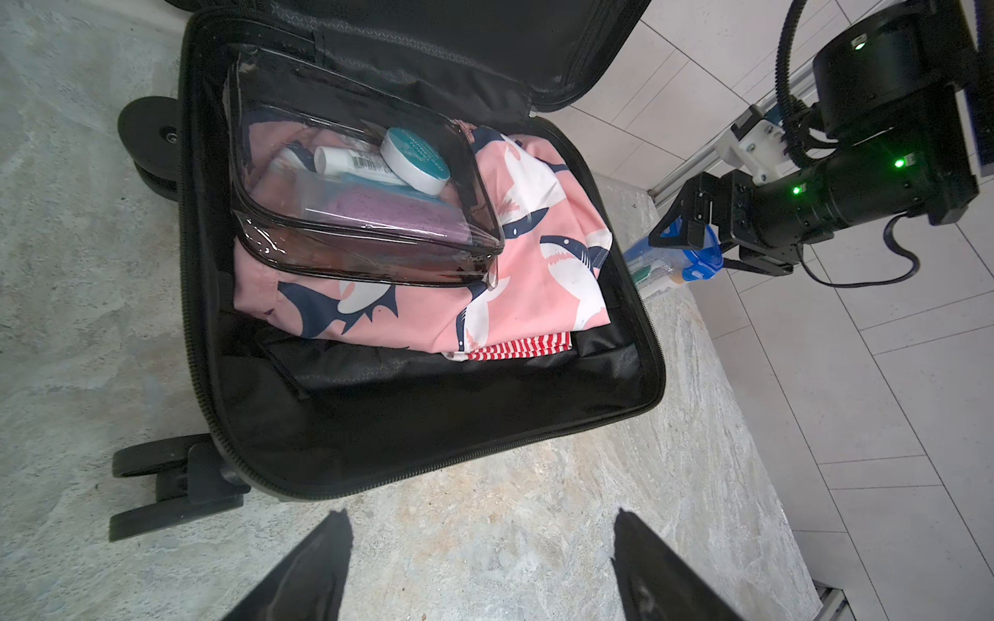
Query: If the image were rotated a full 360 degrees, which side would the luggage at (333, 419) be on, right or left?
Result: Left
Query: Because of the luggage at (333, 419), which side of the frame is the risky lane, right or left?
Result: Left
